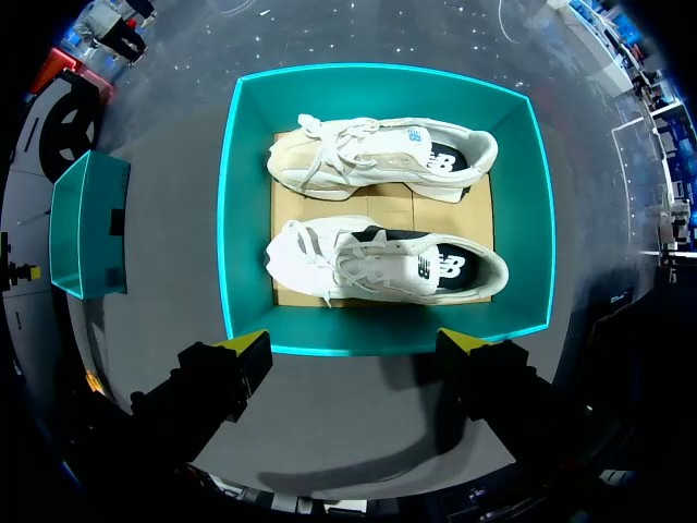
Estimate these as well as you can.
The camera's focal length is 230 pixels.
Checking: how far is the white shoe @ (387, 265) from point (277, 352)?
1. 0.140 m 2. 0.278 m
1. 0.140 m
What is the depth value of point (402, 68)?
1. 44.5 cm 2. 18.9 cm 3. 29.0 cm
2. 18.9 cm
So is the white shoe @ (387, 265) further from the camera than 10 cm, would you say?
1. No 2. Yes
2. Yes
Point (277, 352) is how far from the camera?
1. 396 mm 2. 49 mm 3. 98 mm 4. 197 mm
4. 197 mm
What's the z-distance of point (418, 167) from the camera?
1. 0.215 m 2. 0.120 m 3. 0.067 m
1. 0.215 m
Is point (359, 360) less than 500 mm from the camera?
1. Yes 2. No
1. Yes
